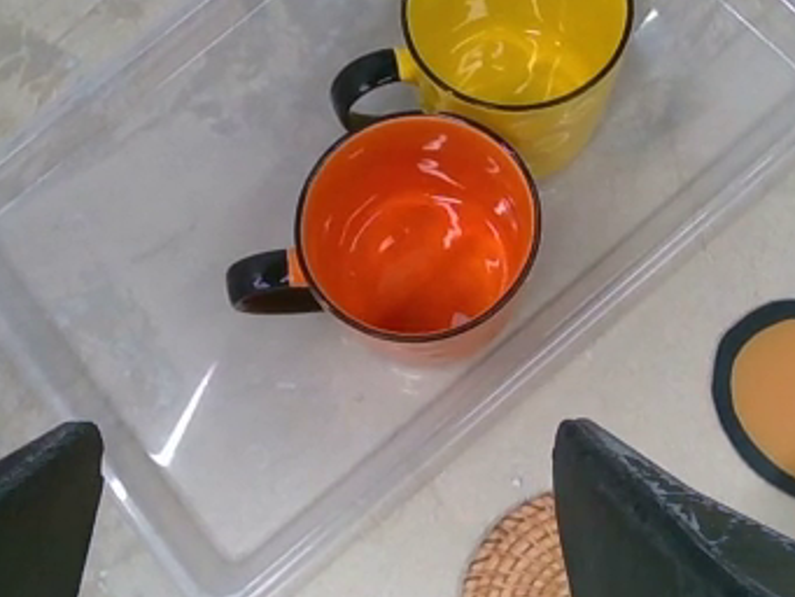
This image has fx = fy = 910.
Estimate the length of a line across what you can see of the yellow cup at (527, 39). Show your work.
True span ≈ 8.8 cm
Edge pixels: (401, 9), (619, 62)
Span in the image = √((619 - 401)² + (62 - 9)²) = 224 px
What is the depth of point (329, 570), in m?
0.388
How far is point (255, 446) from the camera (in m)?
0.404
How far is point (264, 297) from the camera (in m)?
0.349
